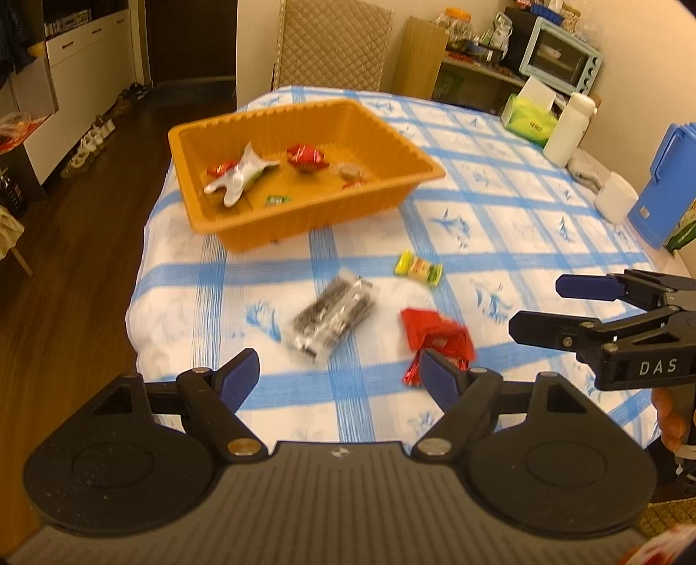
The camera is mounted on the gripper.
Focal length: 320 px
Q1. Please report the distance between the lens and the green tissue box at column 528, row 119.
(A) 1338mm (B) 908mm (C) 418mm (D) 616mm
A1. (D)

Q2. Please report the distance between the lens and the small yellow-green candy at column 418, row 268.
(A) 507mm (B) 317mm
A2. (B)

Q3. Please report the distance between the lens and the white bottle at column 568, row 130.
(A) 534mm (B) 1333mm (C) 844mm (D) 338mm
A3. (A)

